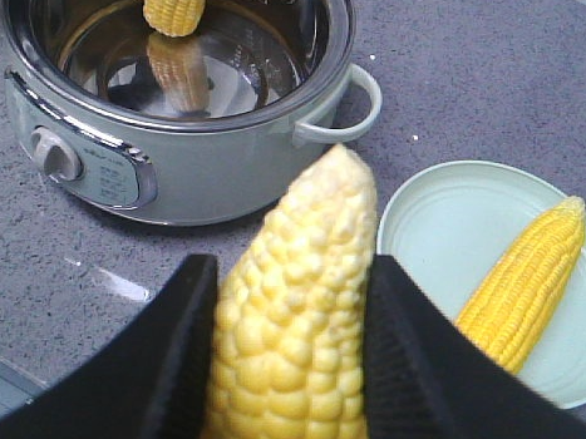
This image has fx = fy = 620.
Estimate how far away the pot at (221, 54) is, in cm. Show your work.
Real span ≈ 21.9 cm
Opposite edges: (10, 68), (350, 47)
Span in pixels = √((350 - 10)² + (68 - 47)²) = 341 px
Distance = focal length × real span / span in pixels = 620 × 21.9 / 341 = 39.8 cm
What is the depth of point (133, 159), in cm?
37.6
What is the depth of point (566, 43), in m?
0.677
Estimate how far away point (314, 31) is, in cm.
47.5
